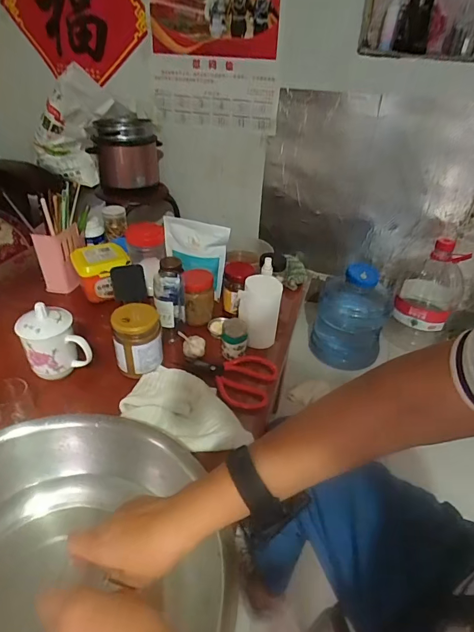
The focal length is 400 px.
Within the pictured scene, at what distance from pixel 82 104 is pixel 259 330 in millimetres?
1095

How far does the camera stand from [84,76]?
1255 millimetres

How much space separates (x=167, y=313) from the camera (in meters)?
0.750

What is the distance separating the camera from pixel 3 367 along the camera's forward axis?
747 mm

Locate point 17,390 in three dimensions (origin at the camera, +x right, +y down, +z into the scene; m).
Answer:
(-0.342, 0.116, 0.622)

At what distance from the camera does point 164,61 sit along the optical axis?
4.678 ft

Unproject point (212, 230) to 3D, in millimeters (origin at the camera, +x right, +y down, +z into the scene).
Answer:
(-51, -178, 836)

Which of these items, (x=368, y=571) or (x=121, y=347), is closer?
(x=368, y=571)

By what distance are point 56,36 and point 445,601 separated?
5.969ft

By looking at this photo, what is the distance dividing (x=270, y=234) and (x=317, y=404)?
53.44 inches

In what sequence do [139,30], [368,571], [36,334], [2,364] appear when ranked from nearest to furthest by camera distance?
[368,571]
[36,334]
[2,364]
[139,30]

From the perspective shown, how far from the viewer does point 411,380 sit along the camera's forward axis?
13.07 inches

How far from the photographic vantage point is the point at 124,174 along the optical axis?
4.766 feet

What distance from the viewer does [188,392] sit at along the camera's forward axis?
0.633m

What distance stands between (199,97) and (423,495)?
1453 millimetres

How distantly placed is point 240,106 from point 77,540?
1.505 meters

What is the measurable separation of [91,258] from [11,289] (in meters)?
0.220

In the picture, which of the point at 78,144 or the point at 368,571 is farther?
the point at 78,144

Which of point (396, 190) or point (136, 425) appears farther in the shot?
point (396, 190)

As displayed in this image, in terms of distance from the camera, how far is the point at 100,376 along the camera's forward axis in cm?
70.4

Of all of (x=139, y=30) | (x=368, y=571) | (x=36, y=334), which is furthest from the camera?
(x=139, y=30)

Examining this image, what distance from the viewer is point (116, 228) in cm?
100.2

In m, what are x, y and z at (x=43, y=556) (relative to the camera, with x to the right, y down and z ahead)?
(-0.228, 0.283, 0.472)
